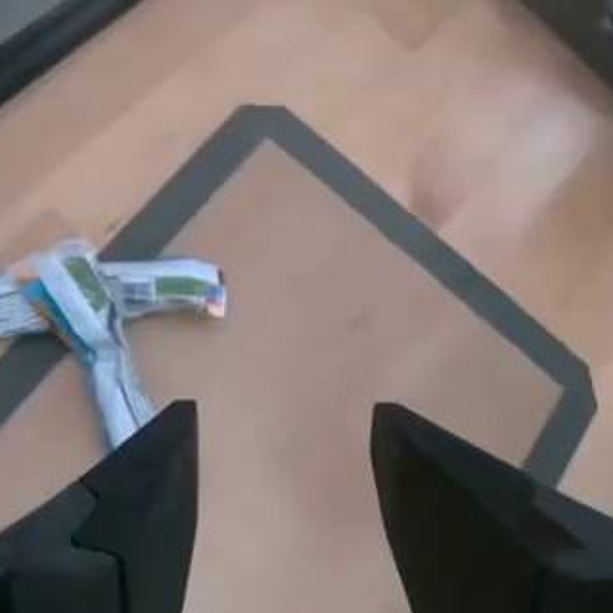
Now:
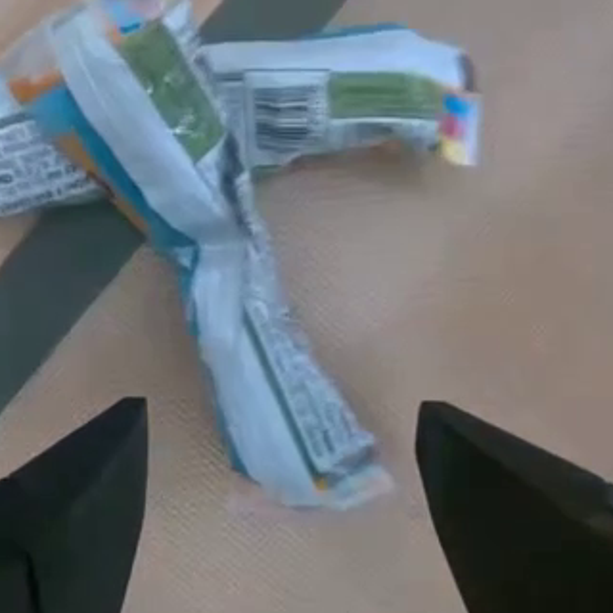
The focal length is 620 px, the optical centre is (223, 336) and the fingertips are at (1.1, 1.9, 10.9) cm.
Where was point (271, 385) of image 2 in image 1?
[130, 412]
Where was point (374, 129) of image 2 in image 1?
[177, 300]
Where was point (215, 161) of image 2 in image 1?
[105, 313]
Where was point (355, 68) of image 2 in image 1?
[168, 274]
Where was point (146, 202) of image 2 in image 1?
[73, 330]
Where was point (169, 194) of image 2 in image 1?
[84, 327]
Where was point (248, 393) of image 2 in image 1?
[119, 416]
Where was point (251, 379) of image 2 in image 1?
[120, 409]
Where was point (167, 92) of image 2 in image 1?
[85, 284]
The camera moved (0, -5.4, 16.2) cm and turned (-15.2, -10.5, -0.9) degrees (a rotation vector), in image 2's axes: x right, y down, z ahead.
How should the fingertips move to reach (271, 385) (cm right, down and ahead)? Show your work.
In image 1: (130, 412)
Lens distortion: small
Corrected for the turn = (130, 412) rotated by (15.2, 10.5, 0.9) degrees = (245, 246)
Shift in y = 246 - 385 = -139 px
Pixels from centre = 246 - 336 = -90 px
Depth = (focal length · move down - pixels from centre · move ahead) / shift = (620 · (-5.4) - (-90) · 16.2) / (-139) = (-3348 - (-1458)) / (-139) = -1890 / (-139) = 13.6 cm
Right of the camera = (x - centre x) · depth / focal length = (271 - 223) · 13.6 / 620 = 1.1 cm
Down from the camera = (y - centre y) · depth / focal length = (385 - 336) · 13.6 / 620 = 1.1 cm
From the fingertips = (right, down, depth) - fingertips = (1.1, 1.1, 13.6) - (1.1, 1.9, 10.9) = (0.0, -0.8, 2.7) cm
Would the fingertips close on that exact spot? no
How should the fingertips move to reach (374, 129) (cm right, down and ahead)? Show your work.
In image 1: (177, 300)
Lens distortion: small
Corrected for the turn = (177, 300) rotated by (15.2, 10.5, 0.9) degrees = (294, 128)
Shift in x = 294 - 374 = -80 px
Pixels from centre = 294 - 223 = 71 px
Depth = (focal length · move right - pixels from centre · move ahead) / shift = (620 · 0 - 71 · 16.2) / (-80) = (0 - 1150.2) / (-80) = -1150.2 / (-80) = 14.4 cm
Right of the camera = (x - centre x) · depth / focal length = (374 - 223) · 14.4 / 620 = 3.5 cm
Down from the camera = (y - centre y) · depth / focal length = (129 - 336) · 14.4 / 620 = -4.8 cm
From the fingertips = (right, down, depth) - fingertips = (3.5, -4.8, 14.4) - (1.1, 1.9, 10.9) = (2.4, -6.7, 3.5) cm
Would the fingertips close on that exact spot? no
